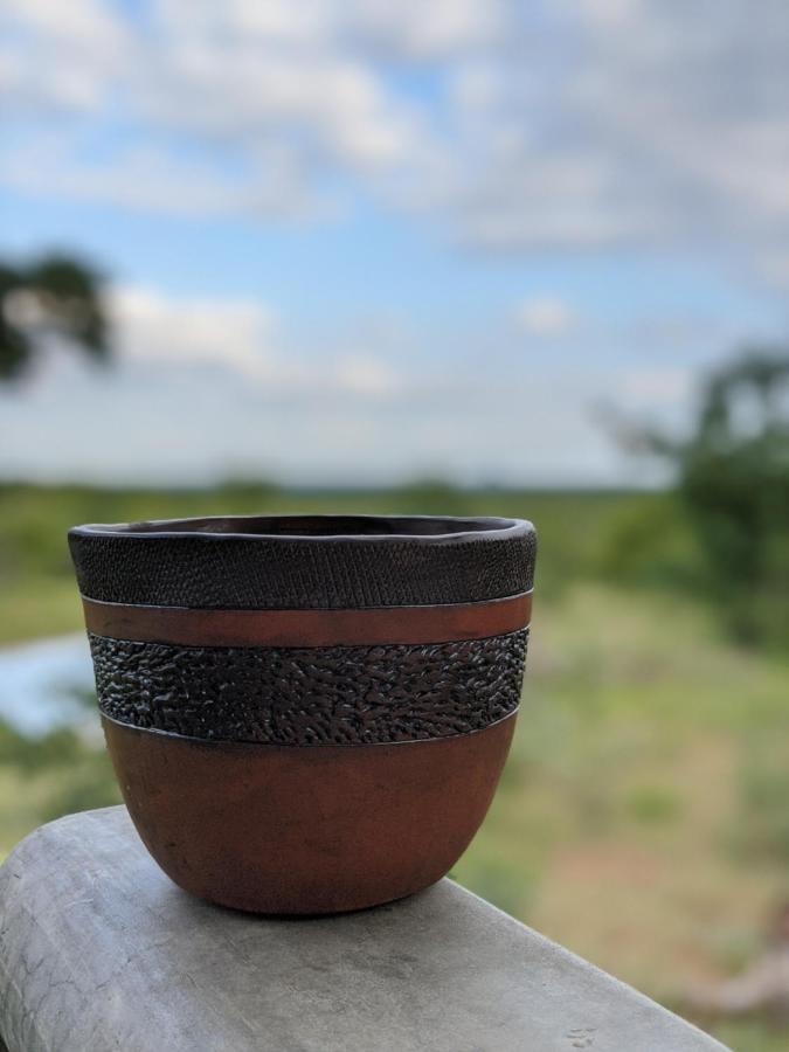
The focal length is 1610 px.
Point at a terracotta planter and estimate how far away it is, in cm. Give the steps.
Location: (308, 694)
Edges: (101, 701), (518, 691)
Size in pixels = √((518 - 101)² + (701 - 691)²) = 417 px
Actual size ≈ 12.1 cm
Distance = focal length · actual size / size in pixels = 1610 · 12.1 / 417 = 46.7 cm
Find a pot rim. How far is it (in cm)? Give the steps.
Location: (318, 534)
Edges: (69, 531), (532, 527)
Size in pixels = √((532 - 69)² + (531 - 527)²) = 463 px
Actual size ≈ 15.5 cm
Distance = focal length · actual size / size in pixels = 1610 · 15.5 / 463 = 53.9 cm
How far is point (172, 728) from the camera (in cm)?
46.8
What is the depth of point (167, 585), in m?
0.461
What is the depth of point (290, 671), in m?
0.453
